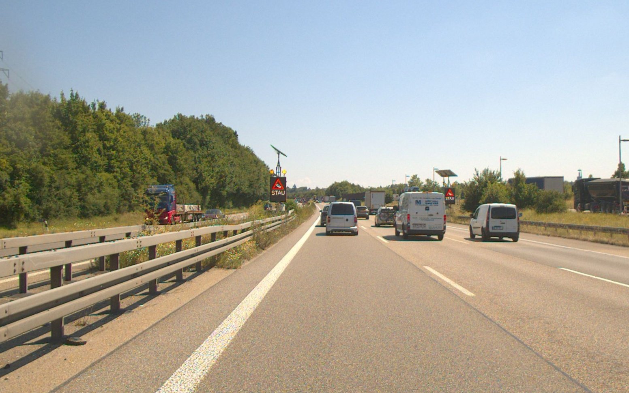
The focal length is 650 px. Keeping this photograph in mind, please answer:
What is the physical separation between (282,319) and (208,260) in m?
7.58

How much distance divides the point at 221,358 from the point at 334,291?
5.38 metres

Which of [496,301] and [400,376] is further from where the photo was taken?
[496,301]

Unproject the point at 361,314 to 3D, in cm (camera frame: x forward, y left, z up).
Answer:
(940, -68, -163)

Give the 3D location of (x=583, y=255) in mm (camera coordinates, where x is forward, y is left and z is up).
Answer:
(21347, -8952, -1880)

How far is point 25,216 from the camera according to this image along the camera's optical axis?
59278 millimetres

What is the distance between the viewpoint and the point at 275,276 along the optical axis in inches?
568

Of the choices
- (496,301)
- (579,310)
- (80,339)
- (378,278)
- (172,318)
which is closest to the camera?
(80,339)

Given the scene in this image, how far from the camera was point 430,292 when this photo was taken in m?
11.7

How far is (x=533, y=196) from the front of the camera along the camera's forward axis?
66768mm

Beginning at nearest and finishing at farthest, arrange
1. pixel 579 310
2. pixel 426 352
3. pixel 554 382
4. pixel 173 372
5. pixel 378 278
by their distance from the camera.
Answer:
1. pixel 554 382
2. pixel 173 372
3. pixel 426 352
4. pixel 579 310
5. pixel 378 278

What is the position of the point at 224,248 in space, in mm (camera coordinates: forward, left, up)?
(17181, 2330, -1302)

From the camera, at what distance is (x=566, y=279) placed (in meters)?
14.2

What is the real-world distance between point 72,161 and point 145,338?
64947 millimetres

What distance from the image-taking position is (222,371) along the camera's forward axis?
6091 millimetres

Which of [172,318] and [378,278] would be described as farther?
[378,278]

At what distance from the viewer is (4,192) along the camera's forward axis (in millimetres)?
54544

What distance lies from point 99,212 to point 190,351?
74.5 meters

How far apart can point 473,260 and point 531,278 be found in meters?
4.59

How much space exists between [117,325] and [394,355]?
12.9ft

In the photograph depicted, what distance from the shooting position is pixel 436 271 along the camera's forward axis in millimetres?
15726

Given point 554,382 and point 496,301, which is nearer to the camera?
point 554,382

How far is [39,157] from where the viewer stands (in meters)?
64.9
